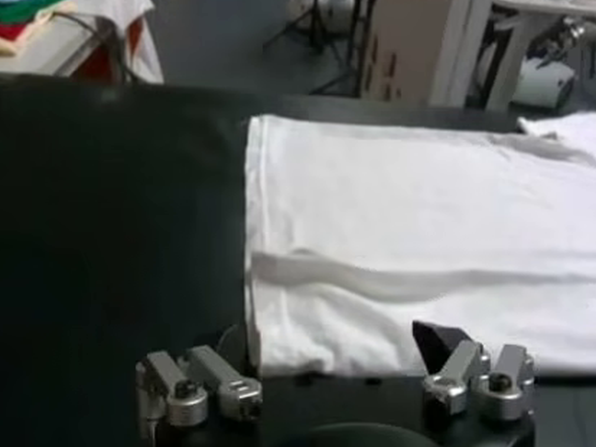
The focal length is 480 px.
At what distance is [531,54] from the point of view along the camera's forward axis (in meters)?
2.285

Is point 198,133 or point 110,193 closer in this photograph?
point 110,193

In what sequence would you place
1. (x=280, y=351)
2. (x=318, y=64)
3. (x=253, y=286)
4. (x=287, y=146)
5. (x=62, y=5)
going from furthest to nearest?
(x=318, y=64)
(x=62, y=5)
(x=287, y=146)
(x=253, y=286)
(x=280, y=351)

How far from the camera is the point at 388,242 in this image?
380 mm

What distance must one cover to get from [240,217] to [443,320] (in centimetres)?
18.0

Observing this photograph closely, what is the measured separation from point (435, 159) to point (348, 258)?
19.7cm

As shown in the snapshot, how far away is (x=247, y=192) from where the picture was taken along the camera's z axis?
0.418 meters

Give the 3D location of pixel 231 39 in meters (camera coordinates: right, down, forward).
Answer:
(-0.470, -1.307, 3.372)

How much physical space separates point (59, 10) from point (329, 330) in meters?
0.738

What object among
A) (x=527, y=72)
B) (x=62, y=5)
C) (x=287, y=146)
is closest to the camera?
(x=287, y=146)

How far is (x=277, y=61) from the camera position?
3.097 meters

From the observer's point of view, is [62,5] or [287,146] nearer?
[287,146]

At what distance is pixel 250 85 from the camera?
2728mm

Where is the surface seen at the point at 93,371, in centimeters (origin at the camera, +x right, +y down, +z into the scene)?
(-11.6, 8.4, 27.1)

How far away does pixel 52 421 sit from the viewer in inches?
9.70

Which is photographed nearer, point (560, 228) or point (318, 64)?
point (560, 228)

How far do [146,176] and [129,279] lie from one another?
0.422ft

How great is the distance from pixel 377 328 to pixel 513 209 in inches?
8.41

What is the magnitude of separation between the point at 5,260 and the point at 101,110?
0.238 meters

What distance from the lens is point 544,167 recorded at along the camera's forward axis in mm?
509

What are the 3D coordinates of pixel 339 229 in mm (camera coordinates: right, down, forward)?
(35, 5, 389)

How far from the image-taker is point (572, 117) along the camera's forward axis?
2.076ft

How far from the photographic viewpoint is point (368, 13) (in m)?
1.934
